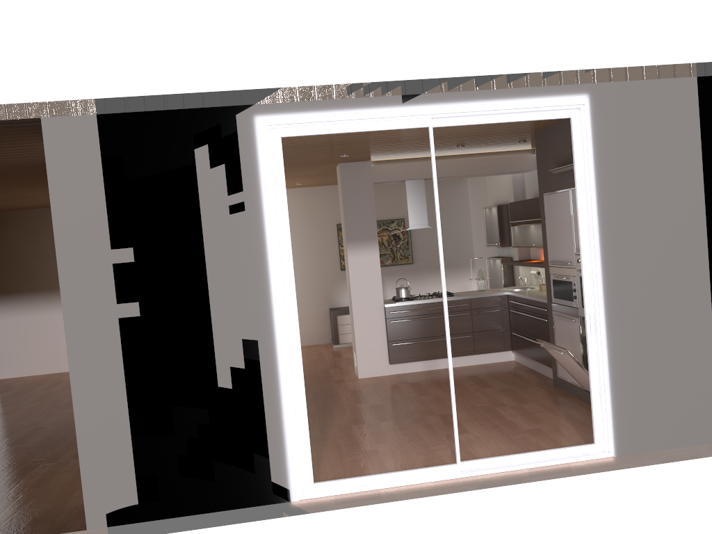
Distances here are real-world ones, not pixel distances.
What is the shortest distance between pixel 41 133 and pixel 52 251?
631 centimetres

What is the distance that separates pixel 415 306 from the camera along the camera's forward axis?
7.73 meters

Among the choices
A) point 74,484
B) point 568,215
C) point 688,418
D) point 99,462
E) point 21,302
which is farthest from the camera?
point 21,302

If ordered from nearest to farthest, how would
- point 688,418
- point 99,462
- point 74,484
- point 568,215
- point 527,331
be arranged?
point 99,462
point 688,418
point 74,484
point 568,215
point 527,331

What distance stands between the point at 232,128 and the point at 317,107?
1.92ft

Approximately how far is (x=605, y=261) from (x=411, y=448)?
2.12 meters

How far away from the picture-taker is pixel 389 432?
5.51 meters

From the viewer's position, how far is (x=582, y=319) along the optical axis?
5.90 meters

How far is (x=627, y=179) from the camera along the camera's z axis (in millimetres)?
4435

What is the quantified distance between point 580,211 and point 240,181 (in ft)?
7.93

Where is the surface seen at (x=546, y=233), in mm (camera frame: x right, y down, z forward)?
(1993, -346, 6464)

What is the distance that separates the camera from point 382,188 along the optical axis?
420 inches

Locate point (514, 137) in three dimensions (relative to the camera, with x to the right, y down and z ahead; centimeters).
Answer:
(174, -142, 674)

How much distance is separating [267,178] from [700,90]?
3.19m

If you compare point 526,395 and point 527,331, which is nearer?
point 526,395

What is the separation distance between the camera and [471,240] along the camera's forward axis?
35.7 feet

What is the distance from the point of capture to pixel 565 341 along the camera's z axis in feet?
20.6

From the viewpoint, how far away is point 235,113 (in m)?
4.09

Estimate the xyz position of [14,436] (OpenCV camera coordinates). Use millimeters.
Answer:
(-3607, 1787, 6508)

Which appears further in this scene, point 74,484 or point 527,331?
point 527,331

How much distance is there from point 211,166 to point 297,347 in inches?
52.7

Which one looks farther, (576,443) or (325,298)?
(325,298)

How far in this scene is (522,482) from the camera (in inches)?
174
